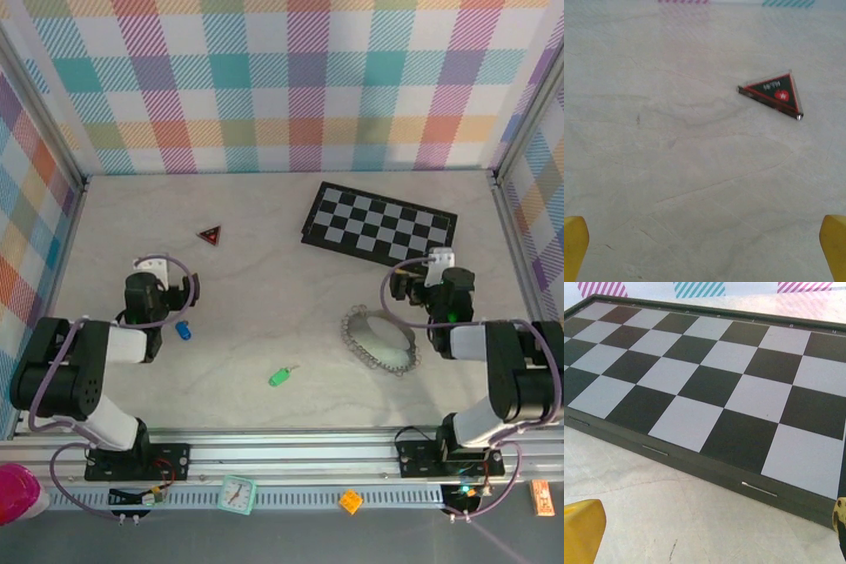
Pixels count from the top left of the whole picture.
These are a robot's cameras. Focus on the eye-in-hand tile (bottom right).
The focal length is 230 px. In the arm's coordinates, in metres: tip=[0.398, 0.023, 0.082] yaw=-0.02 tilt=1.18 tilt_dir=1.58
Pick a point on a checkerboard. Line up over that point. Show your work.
Checkerboard: pixel (706, 382)
Spot straight below the gripper: (726, 551)
Offset right in the image ≈ -0.011 m
Offset up in the image ≈ 0.113 m
Image right, in the arm's axes = (cos(yaw), sin(yaw)) = (cos(-0.02), sin(-0.02)) = (1.000, -0.020)
Image up, in the arm's axes = (-sin(yaw), cos(yaw)) = (0.020, 1.000)
Move = offset right × image right + offset up × image up = -0.011 × (1.000, -0.020) + 0.113 × (0.020, 1.000) = (-0.009, 0.113) m
Goal = tip + move = (0.398, 0.023) + (-0.009, 0.113) = (0.389, 0.136) m
Distance to move = √((-0.009)² + 0.113²) = 0.113 m
Lined up already (within 0.02 m)? 0.113 ≥ 0.02, so no
